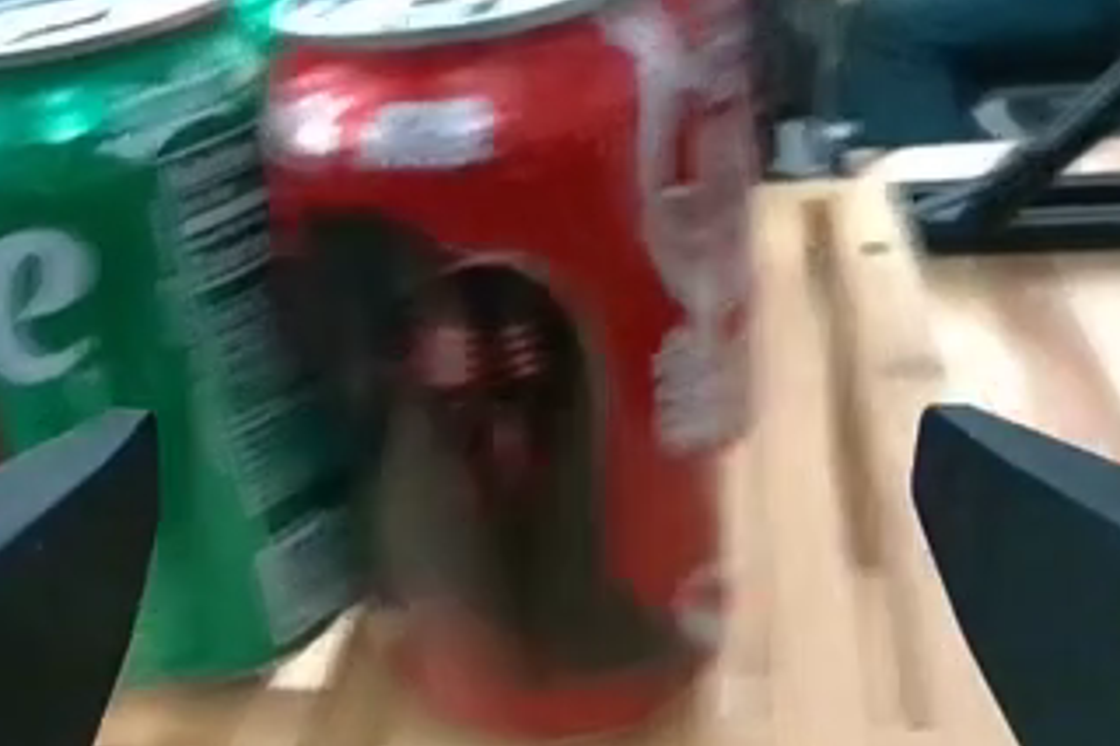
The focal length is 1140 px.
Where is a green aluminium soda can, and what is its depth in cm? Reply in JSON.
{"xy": [82, 127], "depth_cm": 16.2}
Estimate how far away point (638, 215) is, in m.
0.150
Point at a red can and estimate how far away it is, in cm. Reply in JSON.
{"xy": [488, 197], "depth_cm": 14.0}
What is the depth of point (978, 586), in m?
0.097
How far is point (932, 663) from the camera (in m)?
0.194
